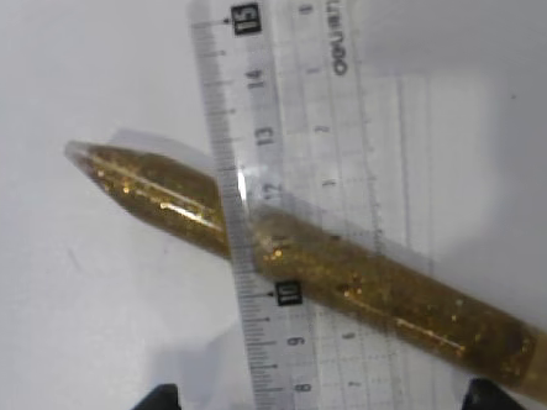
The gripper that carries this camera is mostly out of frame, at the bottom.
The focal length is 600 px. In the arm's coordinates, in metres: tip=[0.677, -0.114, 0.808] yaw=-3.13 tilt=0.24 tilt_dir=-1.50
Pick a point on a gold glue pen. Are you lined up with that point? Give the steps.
Gold glue pen: at (372, 289)
Going straight down, the gripper lands at: (318, 389)
Error right in the picture ≈ 0.010 m
Error up in the picture ≈ 0.023 m
Picture right, in the arm's axes = (cos(yaw), sin(yaw)) = (cos(-3.13), sin(-3.13)) = (-1.000, -0.012)
Picture up, in the arm's axes = (-sin(yaw), cos(yaw)) = (0.012, -1.000)
Move = error right · picture right + error up · picture up = 0.010 · (-1.000, -0.012) + 0.023 · (0.012, -1.000) = (-0.010, -0.023) m
Target = tip + move = (0.677, -0.114) + (-0.010, -0.023) = (0.667, -0.137) m
Length of the move = √((-0.010)² + (-0.023)²) = 0.025 m
Lined up (within 0.02 m)? 0.025 ≥ 0.02, so no
